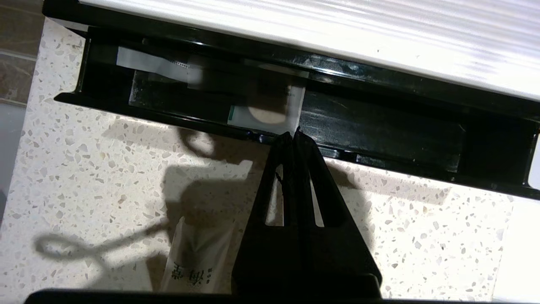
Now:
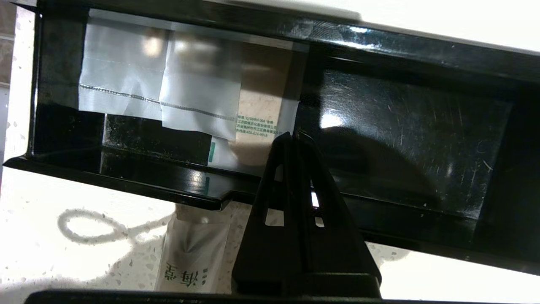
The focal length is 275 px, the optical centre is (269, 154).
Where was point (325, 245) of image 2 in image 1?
on the gripper
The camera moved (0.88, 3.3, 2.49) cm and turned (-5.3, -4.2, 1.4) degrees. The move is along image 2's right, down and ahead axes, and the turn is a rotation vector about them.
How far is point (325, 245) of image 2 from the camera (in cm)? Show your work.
Match in image 1: it moves with the camera, so can't triangulate
Estimated depth: about 7.5 cm
